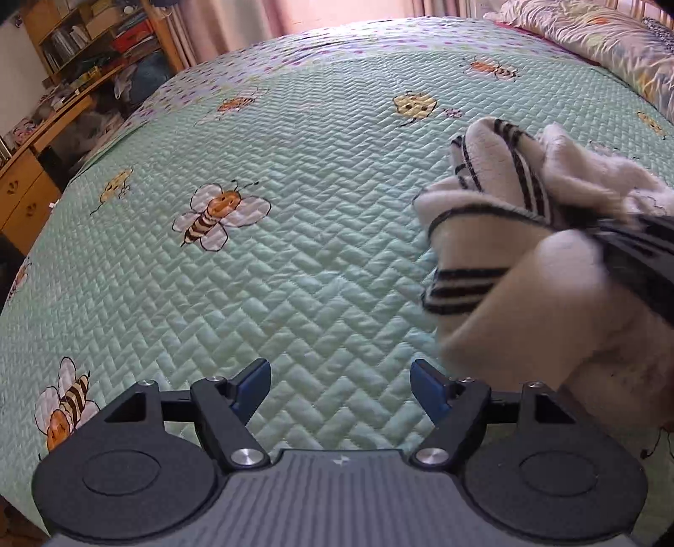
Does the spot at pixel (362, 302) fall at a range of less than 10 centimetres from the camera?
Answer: no
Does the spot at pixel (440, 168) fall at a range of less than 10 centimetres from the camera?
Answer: no
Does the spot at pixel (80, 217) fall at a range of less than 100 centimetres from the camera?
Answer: yes
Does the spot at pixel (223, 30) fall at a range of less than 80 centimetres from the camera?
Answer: no
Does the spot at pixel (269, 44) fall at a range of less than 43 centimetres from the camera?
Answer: no
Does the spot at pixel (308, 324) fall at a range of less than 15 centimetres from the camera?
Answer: no
